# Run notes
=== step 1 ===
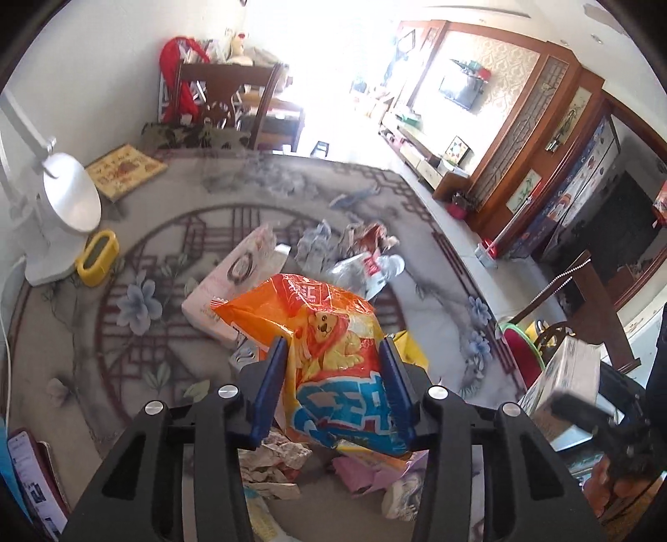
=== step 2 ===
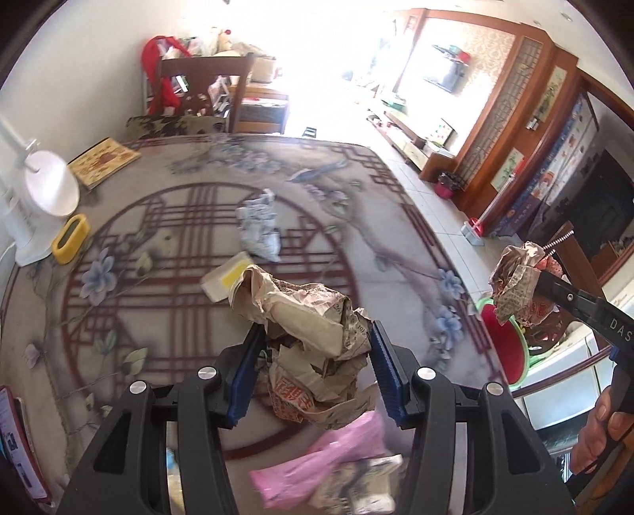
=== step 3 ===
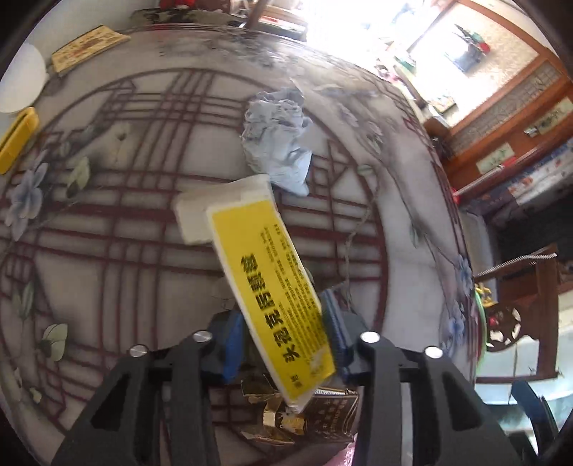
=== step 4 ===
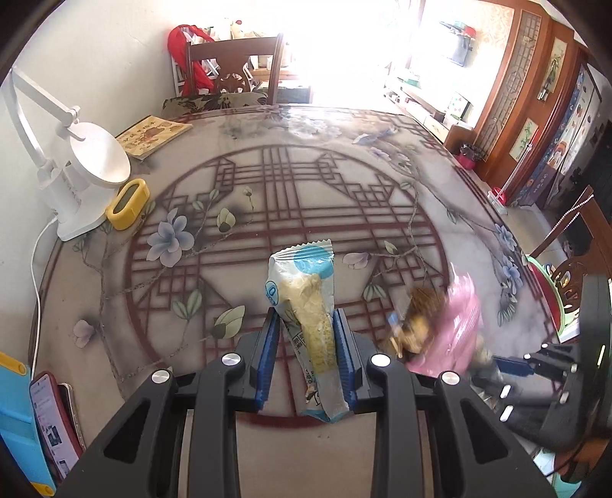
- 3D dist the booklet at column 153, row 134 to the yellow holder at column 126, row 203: 284 mm
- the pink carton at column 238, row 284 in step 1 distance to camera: 277 mm
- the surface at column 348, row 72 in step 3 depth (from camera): 341 mm
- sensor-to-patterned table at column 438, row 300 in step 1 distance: 422 mm
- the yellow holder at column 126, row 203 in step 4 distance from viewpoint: 259 mm
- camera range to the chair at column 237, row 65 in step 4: 672 mm
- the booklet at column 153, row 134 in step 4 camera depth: 414 mm
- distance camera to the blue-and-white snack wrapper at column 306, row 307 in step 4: 103 mm
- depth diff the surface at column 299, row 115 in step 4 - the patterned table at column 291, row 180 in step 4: 152 mm
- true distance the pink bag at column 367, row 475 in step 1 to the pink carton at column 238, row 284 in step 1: 258 mm
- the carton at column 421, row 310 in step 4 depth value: 234 mm
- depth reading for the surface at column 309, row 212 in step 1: 464 mm
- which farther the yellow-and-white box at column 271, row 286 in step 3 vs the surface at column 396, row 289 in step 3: the surface at column 396, row 289 in step 3
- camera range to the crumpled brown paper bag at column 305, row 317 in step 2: 94 mm
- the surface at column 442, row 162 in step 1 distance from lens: 2421 mm
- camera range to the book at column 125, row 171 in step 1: 382 mm
